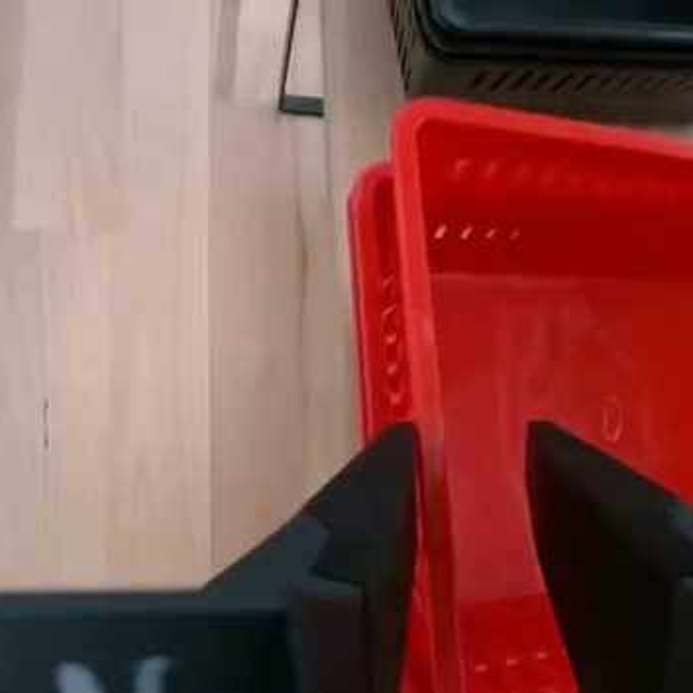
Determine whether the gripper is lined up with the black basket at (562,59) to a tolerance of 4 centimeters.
No

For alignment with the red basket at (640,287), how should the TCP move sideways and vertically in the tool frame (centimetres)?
Right 6.2 centimeters, up 0.4 centimeters

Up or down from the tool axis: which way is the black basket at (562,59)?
Up

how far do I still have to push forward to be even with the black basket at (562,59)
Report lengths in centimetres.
11.4 centimeters

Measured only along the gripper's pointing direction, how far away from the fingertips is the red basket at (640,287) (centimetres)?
10.2 centimeters

